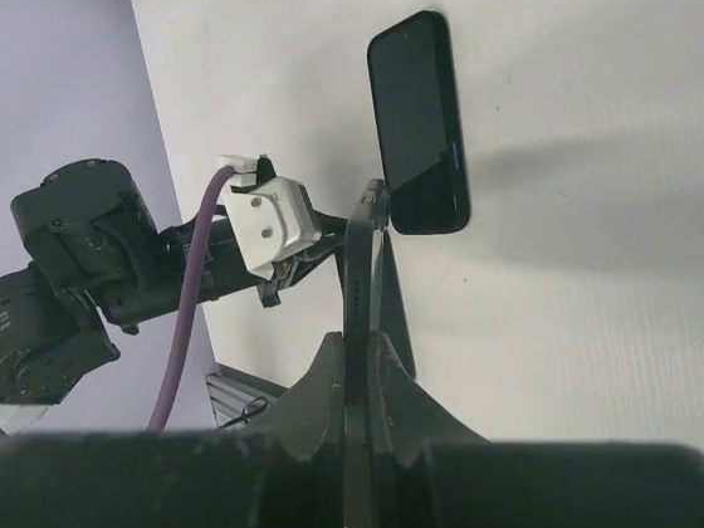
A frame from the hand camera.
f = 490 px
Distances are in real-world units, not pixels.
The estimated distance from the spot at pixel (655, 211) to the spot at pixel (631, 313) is 5.8 cm.
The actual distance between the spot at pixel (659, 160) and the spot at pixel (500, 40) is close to 11.9 cm.
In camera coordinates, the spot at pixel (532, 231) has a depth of 30.6 cm.
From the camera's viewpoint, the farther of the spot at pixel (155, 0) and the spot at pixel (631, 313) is the spot at pixel (155, 0).
